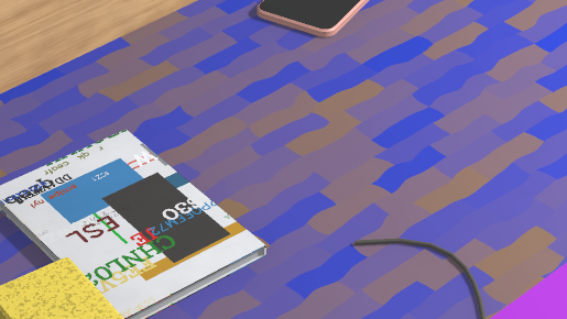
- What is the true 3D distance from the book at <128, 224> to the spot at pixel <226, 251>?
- 77 millimeters
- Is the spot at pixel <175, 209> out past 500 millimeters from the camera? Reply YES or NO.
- YES
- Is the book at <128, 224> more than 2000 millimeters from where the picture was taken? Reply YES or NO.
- NO
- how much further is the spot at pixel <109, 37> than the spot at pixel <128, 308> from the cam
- 774 millimeters
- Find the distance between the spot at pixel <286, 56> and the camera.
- 1294 millimeters
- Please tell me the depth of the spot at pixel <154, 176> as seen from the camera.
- 1150 millimeters
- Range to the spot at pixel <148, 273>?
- 1065 millimeters
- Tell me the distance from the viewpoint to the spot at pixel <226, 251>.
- 1083 millimeters
